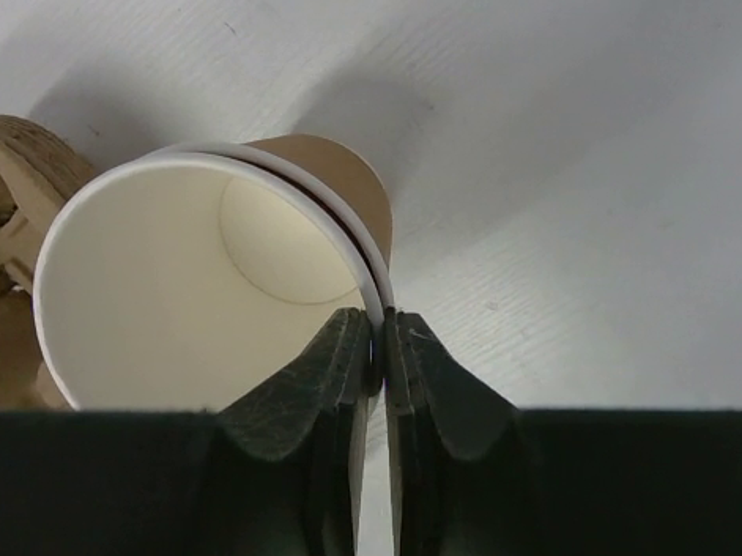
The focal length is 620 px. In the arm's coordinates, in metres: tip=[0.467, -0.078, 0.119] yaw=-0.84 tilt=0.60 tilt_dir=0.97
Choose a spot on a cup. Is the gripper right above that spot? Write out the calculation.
Cup: at (191, 270)
Spot straight below the gripper: (415, 181)
Offset right in the picture ≈ -0.064 m
Offset up in the picture ≈ -0.014 m
Picture right, in the arm's axes = (cos(yaw), sin(yaw)) = (cos(-0.84), sin(-0.84)) = (0.667, -0.745)
Picture up, in the arm's axes = (-sin(yaw), cos(yaw)) = (0.745, 0.667)
Move = offset right × picture right + offset up × picture up = -0.064 × (0.667, -0.745) + (-0.014) × (0.745, 0.667) = (-0.053, 0.038) m
Target = tip + move = (0.467, -0.078) + (-0.053, 0.038) = (0.414, -0.040) m
Length of the move = √((-0.053)² + 0.038²) = 0.065 m
Lined up (within 0.02 m)? 0.065 ≥ 0.02, so no
